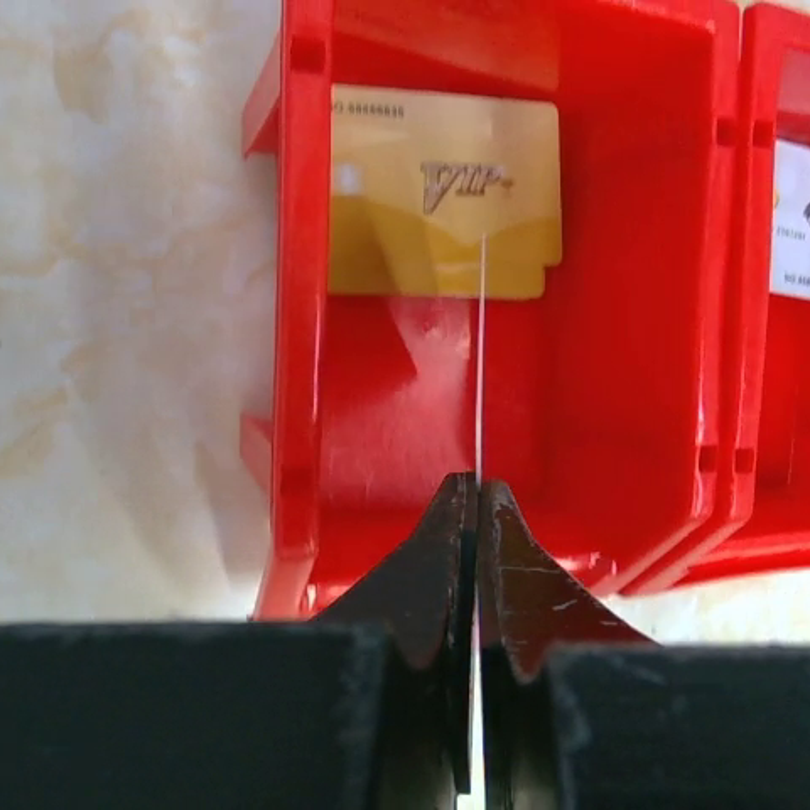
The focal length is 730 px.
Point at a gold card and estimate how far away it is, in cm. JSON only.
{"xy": [444, 198], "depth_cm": 23.2}
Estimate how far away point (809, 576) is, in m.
0.332
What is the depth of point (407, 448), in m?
0.250
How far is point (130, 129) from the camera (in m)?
0.209
